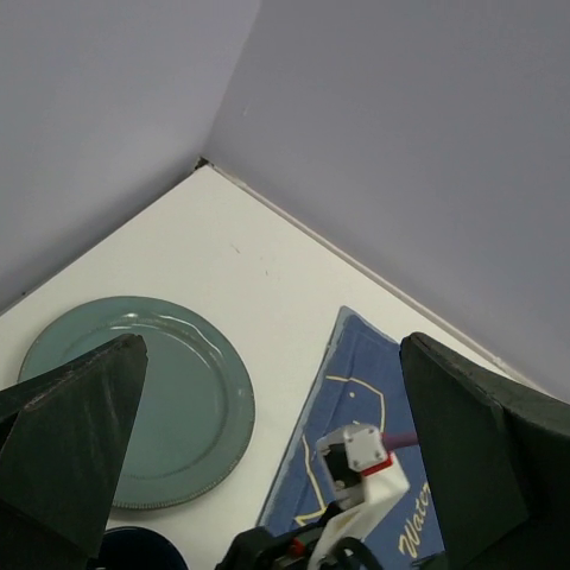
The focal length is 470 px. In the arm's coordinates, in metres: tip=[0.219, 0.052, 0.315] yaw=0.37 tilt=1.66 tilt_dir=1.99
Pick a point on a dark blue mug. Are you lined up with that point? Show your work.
Dark blue mug: pixel (128, 546)
Going straight down, the gripper lands at: (116, 552)
Error right in the image ≈ 0.007 m
Error up in the image ≈ 0.005 m
Image right, in the arm's axes = (cos(yaw), sin(yaw)) = (cos(0.37), sin(0.37)) = (0.932, 0.362)
Image up, in the arm's axes = (-sin(yaw), cos(yaw)) = (-0.362, 0.932)
Move = error right · image right + error up · image up = 0.007 · (0.932, 0.362) + 0.005 · (-0.362, 0.932) = (0.005, 0.007) m
New position = tip + move = (0.219, 0.052) + (0.005, 0.007) = (0.224, 0.059) m
Length of the move = √(0.005² + 0.007²) = 0.009 m
Lined up (within 0.02 m)? 0.009 < 0.02, so yes
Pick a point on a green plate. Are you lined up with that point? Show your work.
Green plate: pixel (195, 420)
Going straight down, the gripper lands at: (116, 552)
Error right in the image ≈ 0.052 m
Error up in the image ≈ 0.137 m
Image right, in the arm's axes = (cos(yaw), sin(yaw)) = (cos(0.37), sin(0.37)) = (0.932, 0.362)
Image up, in the arm's axes = (-sin(yaw), cos(yaw)) = (-0.362, 0.932)
Move = error right · image right + error up · image up = 0.052 · (0.932, 0.362) + 0.137 · (-0.362, 0.932) = (-0.001, 0.147) m
New position = tip + move = (0.219, 0.052) + (-0.001, 0.147) = (0.218, 0.199) m
Length of the move = √((-0.001)² + 0.147²) = 0.147 m
Lined up (within 0.02 m)? 0.147 ≥ 0.02, so no
